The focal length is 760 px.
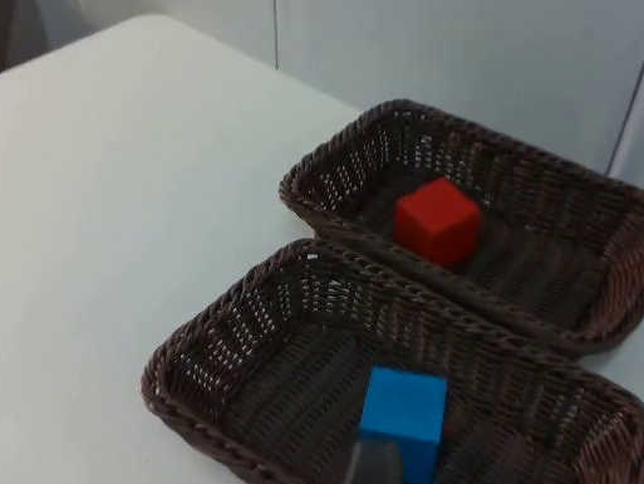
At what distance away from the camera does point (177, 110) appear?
32.79 inches

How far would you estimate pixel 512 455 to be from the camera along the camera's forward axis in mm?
499

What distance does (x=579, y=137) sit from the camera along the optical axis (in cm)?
67.1

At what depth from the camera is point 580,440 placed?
491 mm

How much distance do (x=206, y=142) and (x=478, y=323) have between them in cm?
38.4

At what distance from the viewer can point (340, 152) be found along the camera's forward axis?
66.5 centimetres

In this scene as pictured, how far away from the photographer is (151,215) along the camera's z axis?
2.302ft

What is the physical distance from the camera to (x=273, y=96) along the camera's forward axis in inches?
33.74

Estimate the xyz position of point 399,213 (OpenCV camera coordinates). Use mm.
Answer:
(62, -23, 613)

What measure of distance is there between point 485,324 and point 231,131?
0.391 m

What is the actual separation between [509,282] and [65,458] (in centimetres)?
35.8

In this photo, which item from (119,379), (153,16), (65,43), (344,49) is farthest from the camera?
(65,43)

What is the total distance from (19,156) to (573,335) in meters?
0.548

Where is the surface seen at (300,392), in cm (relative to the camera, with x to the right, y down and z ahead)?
(-1.5, 10.6, 53.5)

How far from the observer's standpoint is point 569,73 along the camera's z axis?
64.8cm

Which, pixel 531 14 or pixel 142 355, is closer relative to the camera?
pixel 142 355

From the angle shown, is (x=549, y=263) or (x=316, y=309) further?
(x=549, y=263)

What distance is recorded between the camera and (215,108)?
83.6cm

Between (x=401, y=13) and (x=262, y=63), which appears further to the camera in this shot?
(x=262, y=63)

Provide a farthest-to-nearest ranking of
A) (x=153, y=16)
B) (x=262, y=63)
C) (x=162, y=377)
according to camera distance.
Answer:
(x=153, y=16), (x=262, y=63), (x=162, y=377)

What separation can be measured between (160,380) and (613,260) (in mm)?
380

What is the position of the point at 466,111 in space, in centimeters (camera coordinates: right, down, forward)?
(13.9, -12.5, 74.0)

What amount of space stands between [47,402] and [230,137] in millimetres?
349
